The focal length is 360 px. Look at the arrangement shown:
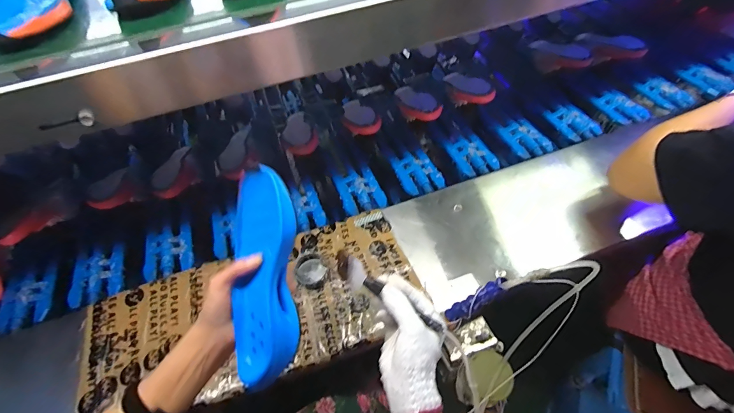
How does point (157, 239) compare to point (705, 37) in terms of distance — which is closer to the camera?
point (157, 239)

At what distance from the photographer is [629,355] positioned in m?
0.765

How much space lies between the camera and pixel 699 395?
0.596 m

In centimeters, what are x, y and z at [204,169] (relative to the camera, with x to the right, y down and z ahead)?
(-36.6, -8.2, 80.7)

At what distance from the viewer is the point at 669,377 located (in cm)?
61.8

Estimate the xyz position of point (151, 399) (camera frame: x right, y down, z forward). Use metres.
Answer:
(-0.240, 0.214, 0.398)

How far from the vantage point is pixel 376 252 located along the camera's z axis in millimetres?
668

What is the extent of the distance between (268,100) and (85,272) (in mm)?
572

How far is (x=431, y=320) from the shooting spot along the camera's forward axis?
1.450ft

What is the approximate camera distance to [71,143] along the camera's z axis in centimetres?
85.1

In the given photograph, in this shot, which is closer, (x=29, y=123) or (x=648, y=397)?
(x=29, y=123)

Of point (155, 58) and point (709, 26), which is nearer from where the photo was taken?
point (155, 58)

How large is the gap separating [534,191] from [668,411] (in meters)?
0.496

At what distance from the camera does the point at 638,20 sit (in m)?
1.169

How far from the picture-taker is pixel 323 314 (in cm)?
60.5

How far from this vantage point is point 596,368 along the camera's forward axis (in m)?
0.851

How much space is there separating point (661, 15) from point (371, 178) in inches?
43.31

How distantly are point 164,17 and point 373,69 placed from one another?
60.3cm

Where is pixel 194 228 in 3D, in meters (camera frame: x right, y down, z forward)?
(-0.377, 0.048, 0.784)

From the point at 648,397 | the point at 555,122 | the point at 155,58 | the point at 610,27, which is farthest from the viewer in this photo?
the point at 610,27

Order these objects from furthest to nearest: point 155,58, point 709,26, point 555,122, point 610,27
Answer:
point 610,27, point 709,26, point 555,122, point 155,58

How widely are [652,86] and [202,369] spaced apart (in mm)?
1164

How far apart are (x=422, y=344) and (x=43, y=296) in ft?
2.485
